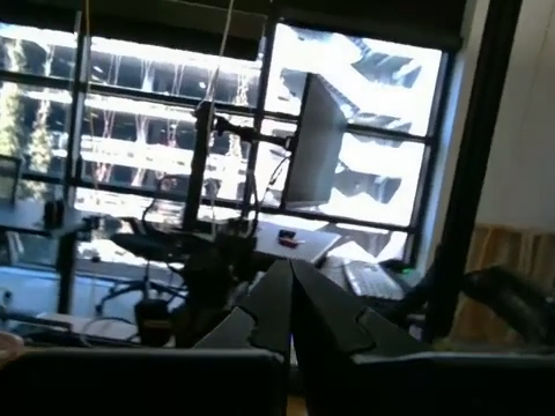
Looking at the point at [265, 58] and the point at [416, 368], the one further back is the point at [265, 58].
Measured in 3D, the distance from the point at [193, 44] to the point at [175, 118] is 0.64 meters.
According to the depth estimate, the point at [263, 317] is 0.07 meters from the camera.
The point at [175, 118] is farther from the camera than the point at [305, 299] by 3.19 meters.
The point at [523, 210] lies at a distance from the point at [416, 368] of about 3.68 meters.
